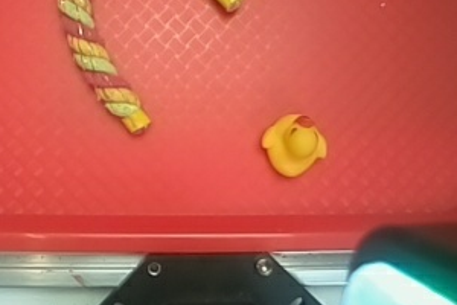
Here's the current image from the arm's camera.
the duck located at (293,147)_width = 0.033 m
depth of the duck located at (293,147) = 0.271 m
